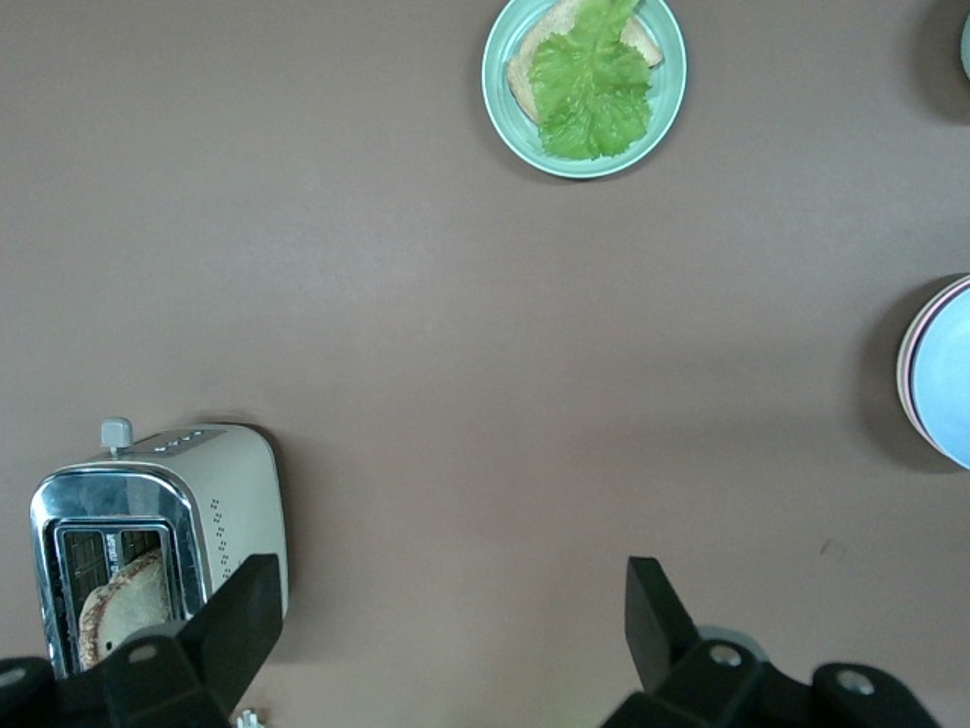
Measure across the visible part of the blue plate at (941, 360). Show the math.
True span ≈ 13.7 cm
Opposite edges: (940, 308), (940, 449)
Span in the image = 449 − 308 = 141 px
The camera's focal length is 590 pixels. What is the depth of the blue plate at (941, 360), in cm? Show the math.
Depth = focal length × true span ÷ span in the image = 590 × 13.7 ÷ 141 = 57.3 cm
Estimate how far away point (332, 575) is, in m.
0.676
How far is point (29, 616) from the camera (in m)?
0.707
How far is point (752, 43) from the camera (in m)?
0.578
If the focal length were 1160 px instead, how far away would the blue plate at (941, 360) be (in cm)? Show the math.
Depth = focal length × true span ÷ span in the image = 1160 × 13.7 ÷ 141 = 112.7 cm
